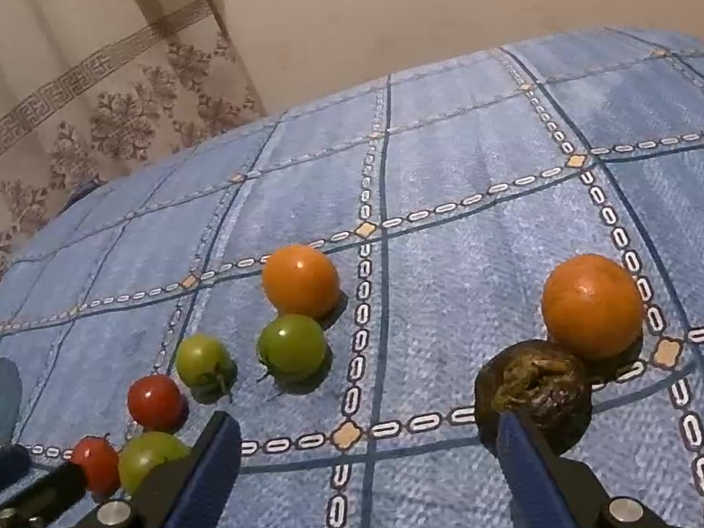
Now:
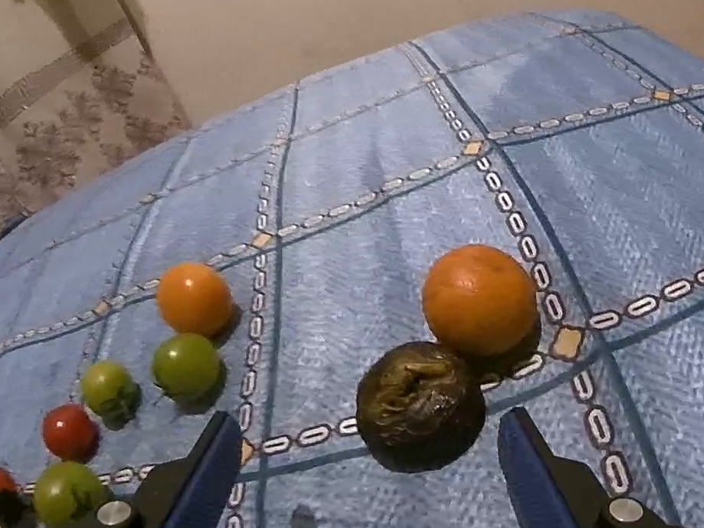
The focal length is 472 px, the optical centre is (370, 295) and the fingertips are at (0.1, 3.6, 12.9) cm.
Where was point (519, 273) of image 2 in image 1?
[629, 285]
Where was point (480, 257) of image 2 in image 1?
[601, 267]
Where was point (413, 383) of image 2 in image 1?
[537, 379]
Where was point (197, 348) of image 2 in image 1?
[306, 329]
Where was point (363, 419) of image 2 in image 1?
[483, 409]
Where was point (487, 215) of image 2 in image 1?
[592, 228]
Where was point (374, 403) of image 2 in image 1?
[498, 395]
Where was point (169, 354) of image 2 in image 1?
[278, 333]
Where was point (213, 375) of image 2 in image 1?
[320, 358]
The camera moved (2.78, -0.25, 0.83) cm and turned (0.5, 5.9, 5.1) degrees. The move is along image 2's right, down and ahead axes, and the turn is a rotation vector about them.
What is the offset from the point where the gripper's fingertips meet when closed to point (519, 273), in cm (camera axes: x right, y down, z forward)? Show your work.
Same point in image 1: (629, 285)
Lens distortion: too large to triangulate
Estimated depth ≈ 15.0 cm
Right of the camera ≈ 4.9 cm
Down from the camera ≈ -0.7 cm
Offset = (right, down, depth) - fingertips = (4.9, -0.7, 15.0) - (0.1, 3.6, 12.9) = (4.8, -4.3, 2.1) cm
Is that point where the fingertips would close? no
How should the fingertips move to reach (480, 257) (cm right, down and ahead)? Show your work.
Same point in image 1: (601, 267)
Lens distortion: too large to triangulate
Estimated depth ≈ 15.2 cm
Right of the camera = (x - centre x) × depth / focal length = (480 - 370) × 15.2 / 472 = 3.5 cm
Down from the camera = (y - centre y) × depth / focal length = (257 - 295) × 15.2 / 472 = -1.2 cm
Offset = (right, down, depth) - fingertips = (3.5, -1.2, 15.2) - (0.1, 3.6, 12.9) = (3.4, -4.8, 2.3) cm
Is that point where the fingertips would close? no
